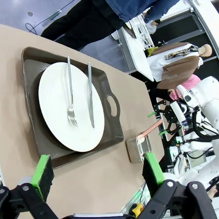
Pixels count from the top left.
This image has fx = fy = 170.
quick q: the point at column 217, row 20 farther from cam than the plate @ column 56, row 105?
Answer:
yes
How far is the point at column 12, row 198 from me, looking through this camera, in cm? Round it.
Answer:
8 cm
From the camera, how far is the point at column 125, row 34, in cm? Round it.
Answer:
139 cm
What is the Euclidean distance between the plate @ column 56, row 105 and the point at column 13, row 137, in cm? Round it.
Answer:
14 cm
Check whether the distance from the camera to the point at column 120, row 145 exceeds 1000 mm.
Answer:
no
